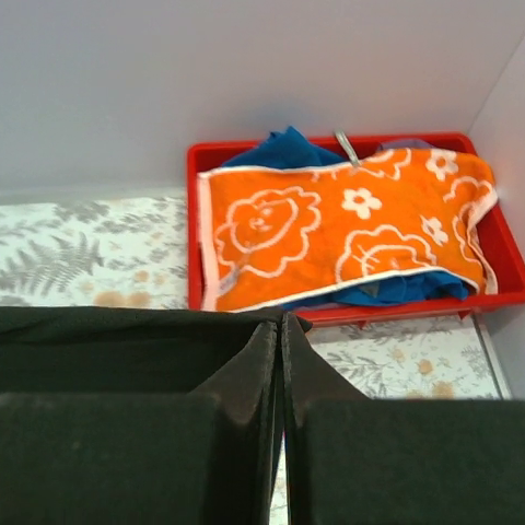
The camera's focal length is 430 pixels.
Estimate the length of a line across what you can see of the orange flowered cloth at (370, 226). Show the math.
True size ≈ 39.4 cm
Edges: (200, 237), (480, 219)
Apparent size = √((480 − 200)² + (237 − 219)²) = 281 px
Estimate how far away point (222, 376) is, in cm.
9.1
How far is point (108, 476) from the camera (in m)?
0.030
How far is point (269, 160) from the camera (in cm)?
61.7
